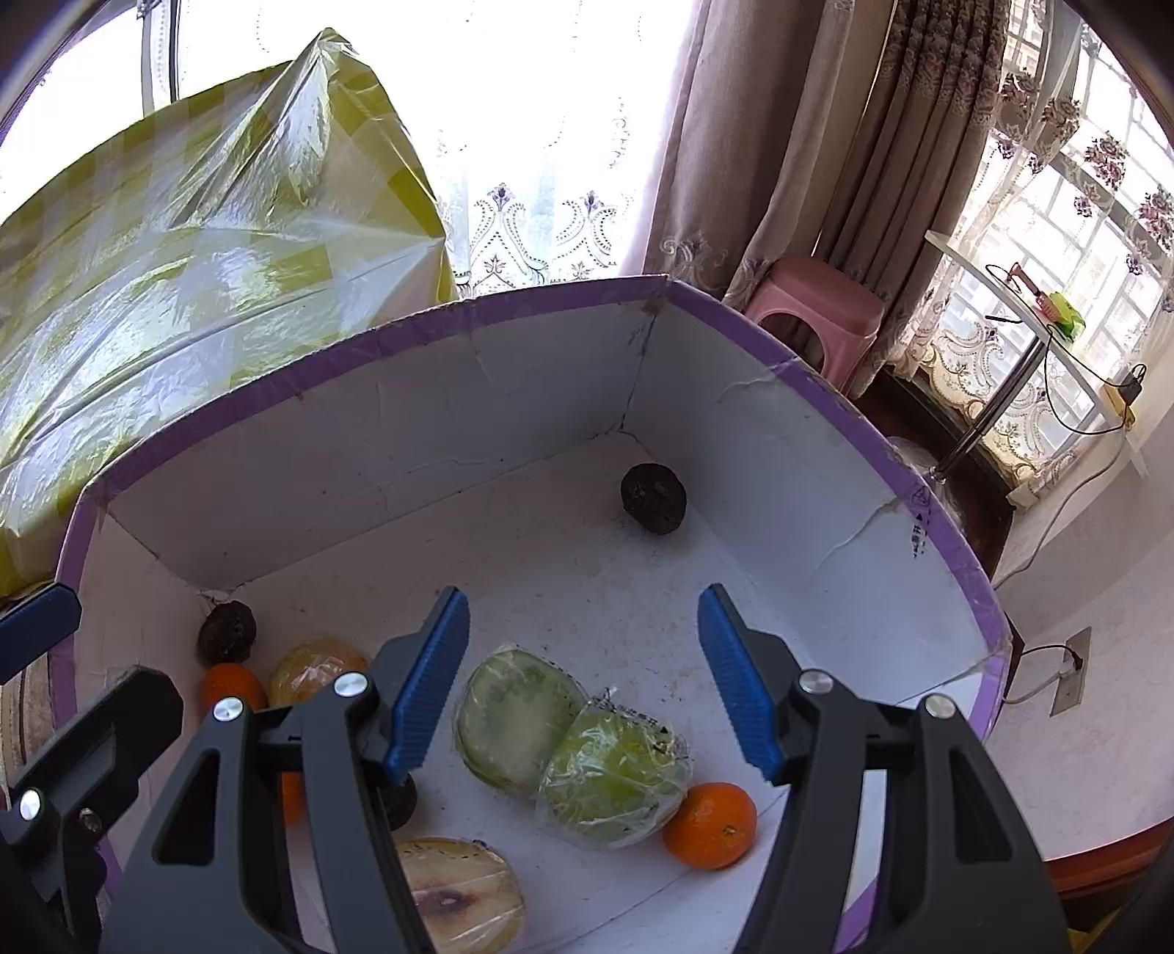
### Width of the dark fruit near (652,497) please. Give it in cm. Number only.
4.1

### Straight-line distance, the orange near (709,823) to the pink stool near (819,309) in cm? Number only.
93.4

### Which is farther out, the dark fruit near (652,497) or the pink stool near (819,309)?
pink stool

